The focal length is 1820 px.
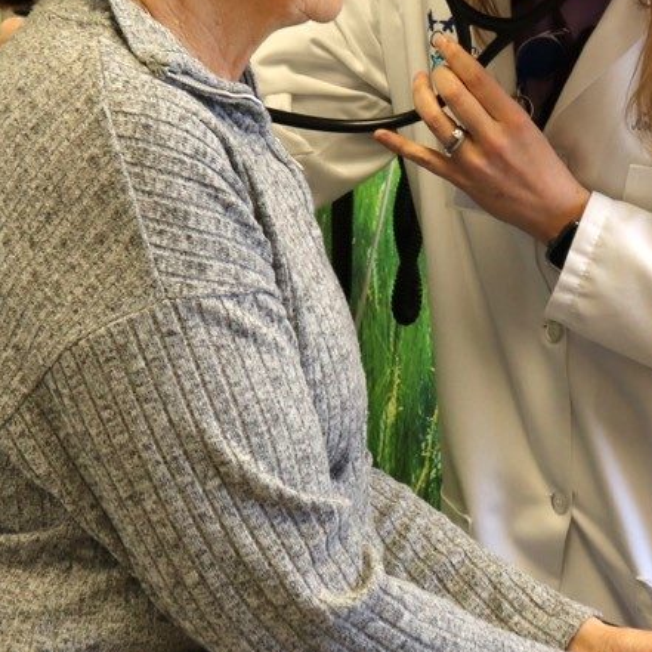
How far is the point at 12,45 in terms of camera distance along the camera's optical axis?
1.26 m

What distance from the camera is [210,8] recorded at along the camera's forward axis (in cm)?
134

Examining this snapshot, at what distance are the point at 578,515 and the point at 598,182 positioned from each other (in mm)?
305

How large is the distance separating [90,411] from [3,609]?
16 cm

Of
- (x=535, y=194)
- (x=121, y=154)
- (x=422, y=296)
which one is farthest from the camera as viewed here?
(x=422, y=296)

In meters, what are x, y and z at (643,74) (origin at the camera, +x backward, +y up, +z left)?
(-1.55, 0.22, -0.27)

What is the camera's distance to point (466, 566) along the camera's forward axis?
1.47 metres

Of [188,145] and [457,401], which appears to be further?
[457,401]

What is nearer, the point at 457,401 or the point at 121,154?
the point at 121,154

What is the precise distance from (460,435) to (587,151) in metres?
0.30

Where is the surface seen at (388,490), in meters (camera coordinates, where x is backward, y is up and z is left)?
(-1.52, -0.14, -0.05)

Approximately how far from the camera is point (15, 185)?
1176mm

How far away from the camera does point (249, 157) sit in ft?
4.05

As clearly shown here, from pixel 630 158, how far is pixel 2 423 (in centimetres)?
68

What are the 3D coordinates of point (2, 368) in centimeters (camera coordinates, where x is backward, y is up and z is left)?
(-116, -3, 21)

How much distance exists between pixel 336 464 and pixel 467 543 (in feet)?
0.74

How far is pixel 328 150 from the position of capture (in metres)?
1.73

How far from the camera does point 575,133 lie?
1.62 meters

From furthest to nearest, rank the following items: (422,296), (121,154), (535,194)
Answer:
(422,296)
(535,194)
(121,154)

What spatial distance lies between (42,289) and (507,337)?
0.65 meters

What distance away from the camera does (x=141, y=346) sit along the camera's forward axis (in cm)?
113

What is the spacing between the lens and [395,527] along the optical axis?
58.5 inches
